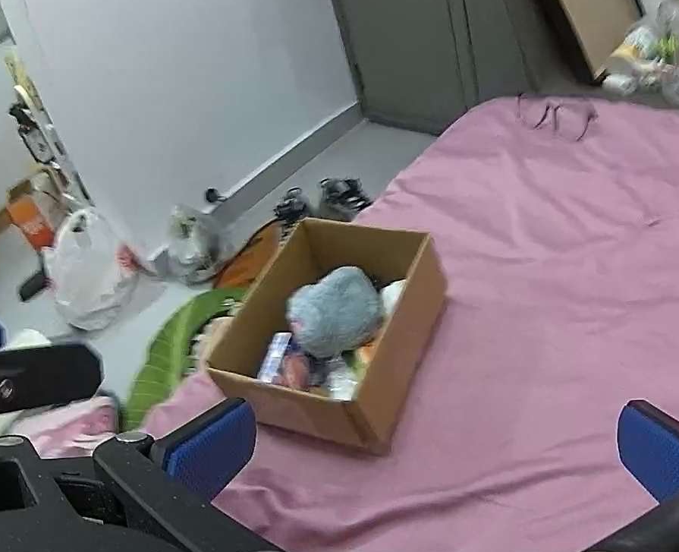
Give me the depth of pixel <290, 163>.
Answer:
Approximately 181.6 centimetres.
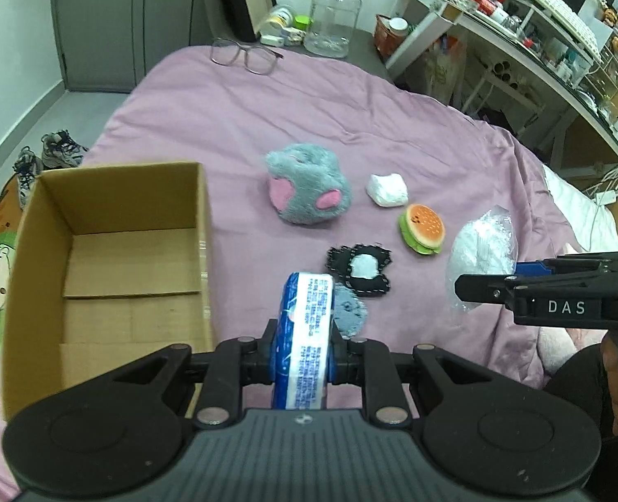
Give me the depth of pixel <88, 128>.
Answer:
Approximately 92.1 centimetres.
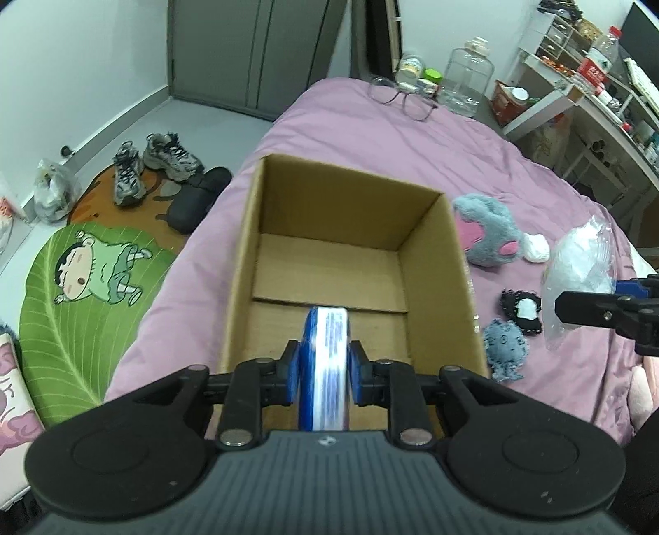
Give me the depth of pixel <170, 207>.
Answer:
Approximately 81.2 centimetres.
